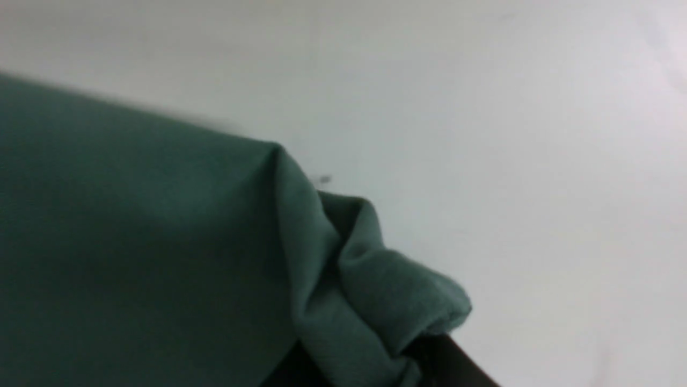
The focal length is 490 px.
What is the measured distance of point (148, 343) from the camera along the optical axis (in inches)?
4.85

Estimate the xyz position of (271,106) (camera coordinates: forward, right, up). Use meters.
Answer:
(0.116, -0.020, 0.023)

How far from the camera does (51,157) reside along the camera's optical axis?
110mm

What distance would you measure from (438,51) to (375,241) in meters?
0.048

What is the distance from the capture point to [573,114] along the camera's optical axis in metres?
0.120

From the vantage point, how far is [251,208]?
118mm

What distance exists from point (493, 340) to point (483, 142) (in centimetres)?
6.1

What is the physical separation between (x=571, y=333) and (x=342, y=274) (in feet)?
0.261

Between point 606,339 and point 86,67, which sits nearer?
point 86,67

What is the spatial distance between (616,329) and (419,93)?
0.308ft

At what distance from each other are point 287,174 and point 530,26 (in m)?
0.065

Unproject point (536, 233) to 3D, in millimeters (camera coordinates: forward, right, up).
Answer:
(133, 50, -8)

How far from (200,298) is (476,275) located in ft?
0.244

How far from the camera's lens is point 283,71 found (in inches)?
4.47

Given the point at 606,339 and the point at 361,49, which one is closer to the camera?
the point at 361,49

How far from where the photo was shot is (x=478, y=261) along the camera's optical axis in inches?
5.33

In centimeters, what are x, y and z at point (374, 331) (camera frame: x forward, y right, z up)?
(9.5, 0.4, -2.5)

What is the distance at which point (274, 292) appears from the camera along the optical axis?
0.122 m

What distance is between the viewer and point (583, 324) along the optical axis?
0.145m

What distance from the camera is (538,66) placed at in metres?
0.115
